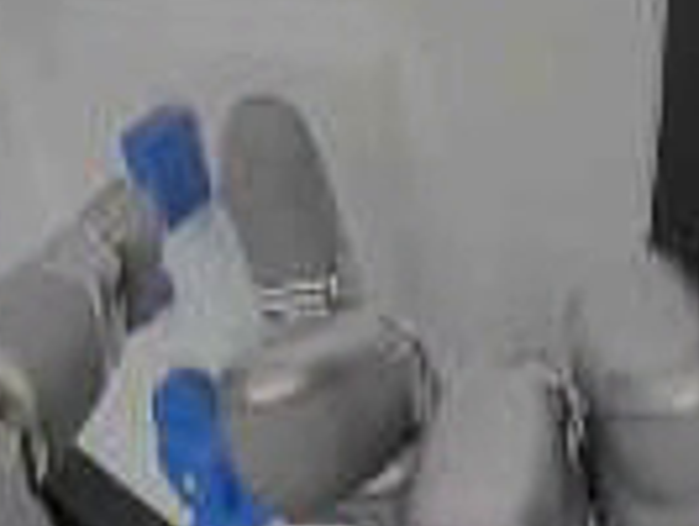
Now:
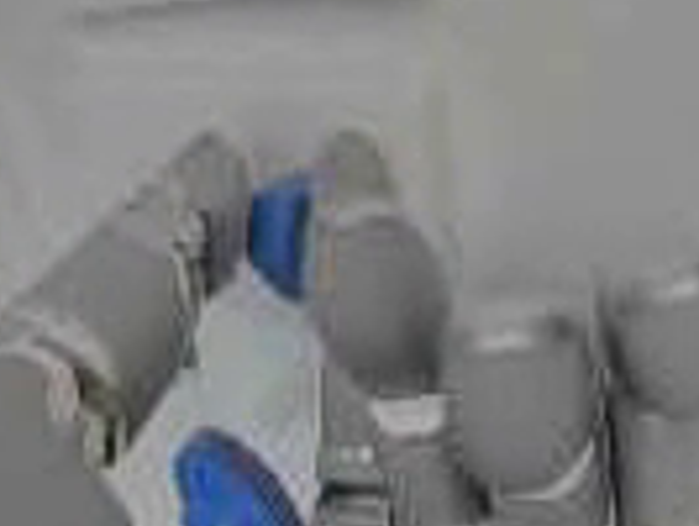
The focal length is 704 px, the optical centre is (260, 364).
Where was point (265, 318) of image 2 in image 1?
[229, 260]
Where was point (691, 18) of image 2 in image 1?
out of view
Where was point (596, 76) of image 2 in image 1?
[532, 41]
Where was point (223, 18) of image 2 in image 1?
out of view
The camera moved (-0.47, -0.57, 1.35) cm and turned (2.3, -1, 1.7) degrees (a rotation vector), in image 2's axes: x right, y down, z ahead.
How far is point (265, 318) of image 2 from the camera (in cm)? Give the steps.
In image 1: (229, 260)
Lens distortion: too large to triangulate
Depth by eye ≈ 18.3 cm
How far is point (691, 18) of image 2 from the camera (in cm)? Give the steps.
In image 1: out of view, so can't triangulate
Depth by eye ≈ 8.6 cm
